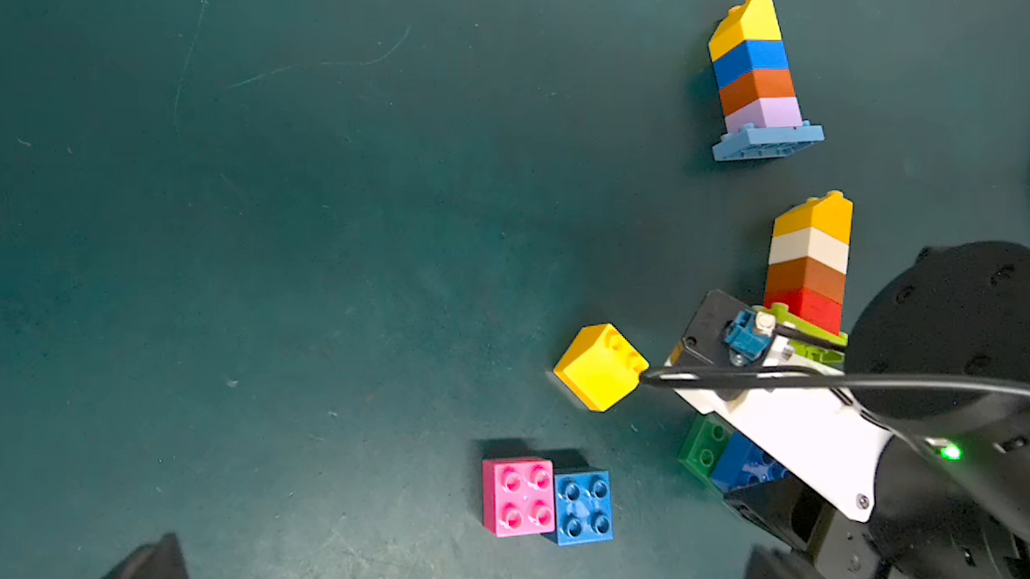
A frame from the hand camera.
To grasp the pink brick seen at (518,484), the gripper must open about 36 mm.
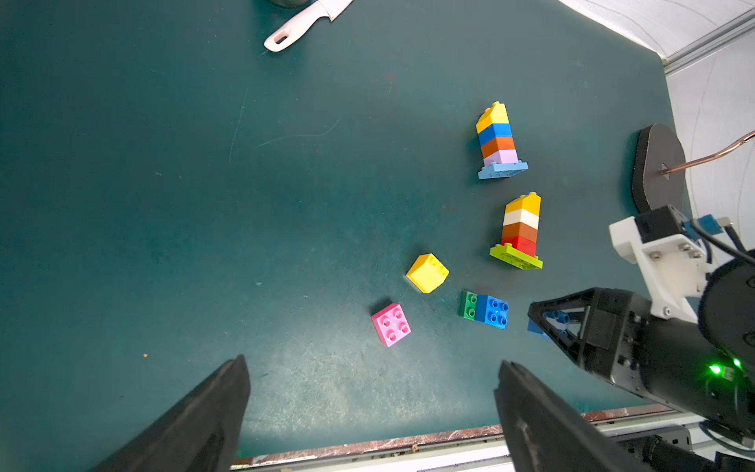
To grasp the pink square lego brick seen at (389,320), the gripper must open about 33 mm.
